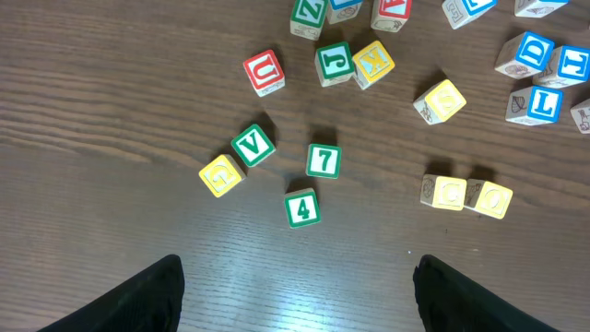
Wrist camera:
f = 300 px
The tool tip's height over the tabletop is 9 inches.
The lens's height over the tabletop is 12 inches.
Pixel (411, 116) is 0 inches above the tabletop.
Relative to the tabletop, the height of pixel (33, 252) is 0 inches.
